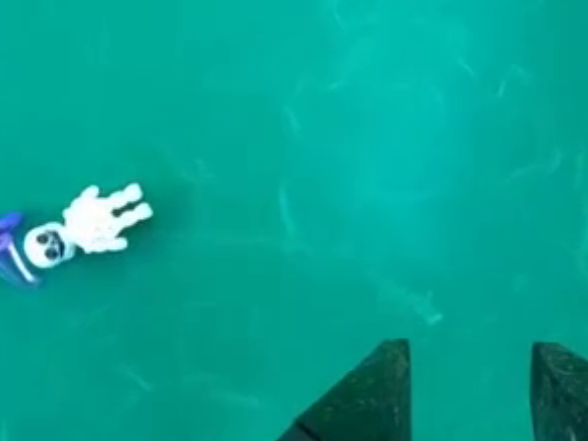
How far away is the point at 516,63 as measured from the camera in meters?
0.217

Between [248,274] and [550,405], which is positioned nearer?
[550,405]

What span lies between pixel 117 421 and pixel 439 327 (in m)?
0.107

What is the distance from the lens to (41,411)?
0.688ft

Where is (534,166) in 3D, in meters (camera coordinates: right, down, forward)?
(0.084, -0.019, 0.218)

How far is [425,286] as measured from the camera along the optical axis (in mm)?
217

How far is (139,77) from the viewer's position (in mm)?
209

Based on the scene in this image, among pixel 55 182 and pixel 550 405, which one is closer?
pixel 550 405

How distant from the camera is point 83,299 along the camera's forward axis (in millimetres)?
210

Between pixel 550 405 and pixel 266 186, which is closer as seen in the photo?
pixel 550 405

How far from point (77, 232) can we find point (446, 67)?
12.5 centimetres

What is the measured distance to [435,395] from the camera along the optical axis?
21.8 cm

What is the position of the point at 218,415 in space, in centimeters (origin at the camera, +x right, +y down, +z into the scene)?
(-2.3, 6.3, 21.3)

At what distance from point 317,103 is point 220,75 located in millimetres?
31

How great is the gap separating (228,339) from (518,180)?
111mm

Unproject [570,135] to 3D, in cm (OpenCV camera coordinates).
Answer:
(9.7, -3.0, 21.9)

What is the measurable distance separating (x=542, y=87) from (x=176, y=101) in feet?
0.398

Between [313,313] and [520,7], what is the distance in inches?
4.93

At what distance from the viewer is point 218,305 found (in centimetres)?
21.2

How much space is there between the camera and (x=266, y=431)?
0.214 metres

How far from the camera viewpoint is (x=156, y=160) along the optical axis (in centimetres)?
21.0
